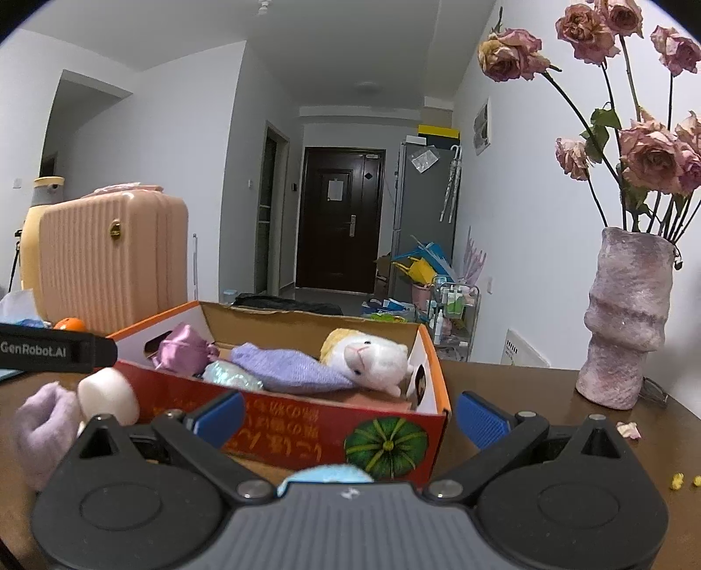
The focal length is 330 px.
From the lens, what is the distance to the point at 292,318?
435 millimetres

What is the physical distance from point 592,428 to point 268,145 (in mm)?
4043

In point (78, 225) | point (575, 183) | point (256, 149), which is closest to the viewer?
point (78, 225)

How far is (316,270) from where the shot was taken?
475.8 cm

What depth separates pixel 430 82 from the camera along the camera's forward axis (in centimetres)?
260.6

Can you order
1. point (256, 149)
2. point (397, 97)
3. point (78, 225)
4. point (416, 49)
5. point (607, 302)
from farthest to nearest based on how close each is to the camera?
point (397, 97)
point (256, 149)
point (416, 49)
point (78, 225)
point (607, 302)

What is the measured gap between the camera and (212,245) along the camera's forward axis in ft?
8.368

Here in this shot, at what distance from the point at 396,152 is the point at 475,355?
3.448 metres

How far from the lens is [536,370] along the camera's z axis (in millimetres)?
461

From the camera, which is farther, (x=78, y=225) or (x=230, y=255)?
(x=230, y=255)

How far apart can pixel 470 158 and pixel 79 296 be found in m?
2.545

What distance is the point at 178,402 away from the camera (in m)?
0.227

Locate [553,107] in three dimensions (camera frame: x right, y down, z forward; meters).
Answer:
(0.731, -0.755, 0.829)

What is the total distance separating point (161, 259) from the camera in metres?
0.424

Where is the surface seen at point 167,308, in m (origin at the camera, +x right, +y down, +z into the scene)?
(-0.289, -0.013, 0.455)

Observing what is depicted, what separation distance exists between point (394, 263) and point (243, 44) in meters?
2.474

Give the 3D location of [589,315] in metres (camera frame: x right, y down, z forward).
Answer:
(0.332, -0.002, 0.366)

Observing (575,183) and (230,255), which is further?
(230,255)

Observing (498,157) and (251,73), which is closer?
(498,157)

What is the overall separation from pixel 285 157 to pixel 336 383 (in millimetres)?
4094

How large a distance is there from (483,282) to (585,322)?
1.492 m

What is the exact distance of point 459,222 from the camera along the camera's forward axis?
2588 millimetres

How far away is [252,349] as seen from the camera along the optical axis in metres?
0.337
